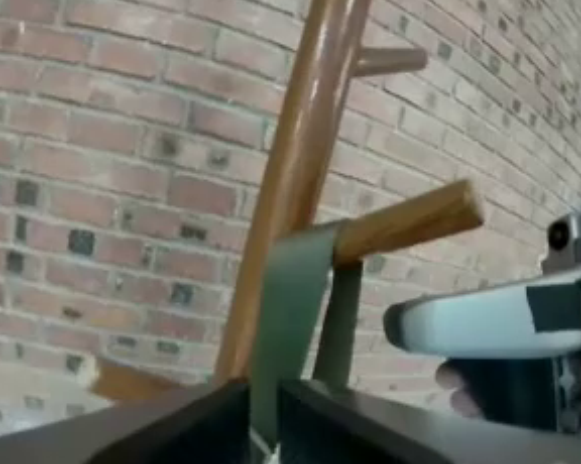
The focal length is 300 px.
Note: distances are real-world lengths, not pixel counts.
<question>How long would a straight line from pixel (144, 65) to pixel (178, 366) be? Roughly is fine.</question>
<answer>~52 cm.</answer>
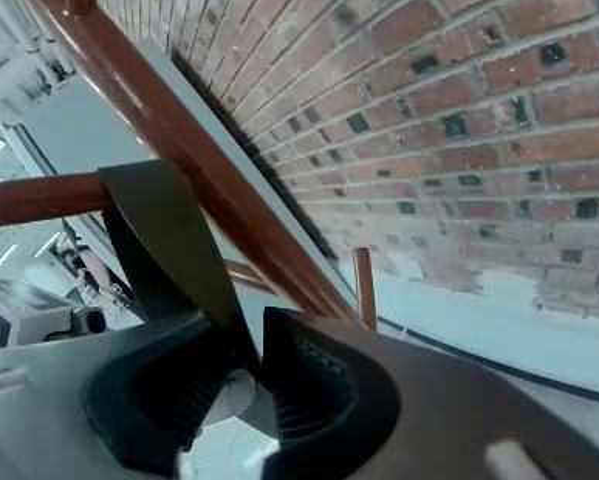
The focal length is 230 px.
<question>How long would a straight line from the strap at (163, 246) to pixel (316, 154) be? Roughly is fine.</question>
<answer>~58 cm.</answer>
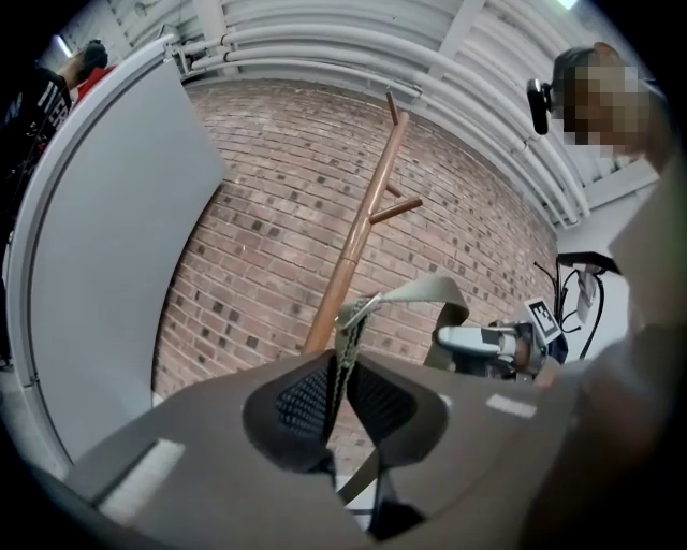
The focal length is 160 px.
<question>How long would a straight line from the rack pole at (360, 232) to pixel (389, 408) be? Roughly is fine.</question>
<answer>~23 cm.</answer>
